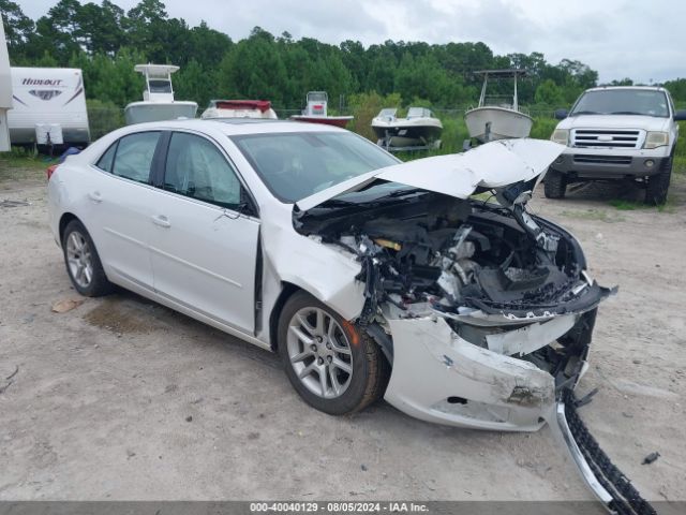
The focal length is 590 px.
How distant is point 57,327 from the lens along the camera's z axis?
466 cm

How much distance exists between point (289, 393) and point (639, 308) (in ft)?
10.7

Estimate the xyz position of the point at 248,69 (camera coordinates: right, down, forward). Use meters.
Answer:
(-5.88, -11.66, 36.38)

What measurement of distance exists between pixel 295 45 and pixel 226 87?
14.4 meters

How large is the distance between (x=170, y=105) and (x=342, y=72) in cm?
2509

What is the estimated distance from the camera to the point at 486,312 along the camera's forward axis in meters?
2.83

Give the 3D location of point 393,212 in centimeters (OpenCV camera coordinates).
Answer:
(31, -27, 358)

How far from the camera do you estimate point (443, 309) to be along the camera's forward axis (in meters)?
2.84

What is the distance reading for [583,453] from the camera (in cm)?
291

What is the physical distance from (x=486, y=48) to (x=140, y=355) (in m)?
80.8

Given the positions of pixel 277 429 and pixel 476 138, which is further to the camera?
pixel 476 138

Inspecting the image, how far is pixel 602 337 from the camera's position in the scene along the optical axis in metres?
4.48

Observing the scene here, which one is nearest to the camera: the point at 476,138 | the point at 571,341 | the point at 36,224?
the point at 571,341

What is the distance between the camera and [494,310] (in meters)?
2.85

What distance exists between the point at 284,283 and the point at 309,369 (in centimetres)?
52

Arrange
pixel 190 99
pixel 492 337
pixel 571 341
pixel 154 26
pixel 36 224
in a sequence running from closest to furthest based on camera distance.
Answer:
1. pixel 492 337
2. pixel 571 341
3. pixel 36 224
4. pixel 190 99
5. pixel 154 26

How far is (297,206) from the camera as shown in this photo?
341 cm

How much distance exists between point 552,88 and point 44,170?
41.8 meters

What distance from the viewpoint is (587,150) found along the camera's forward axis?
9.91 metres

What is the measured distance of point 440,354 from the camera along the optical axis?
9.27ft

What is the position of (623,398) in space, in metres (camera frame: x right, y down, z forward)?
(1.73, 0.87, 3.62)

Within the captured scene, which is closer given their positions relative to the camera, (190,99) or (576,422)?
(576,422)

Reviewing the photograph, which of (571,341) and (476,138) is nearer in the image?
(571,341)
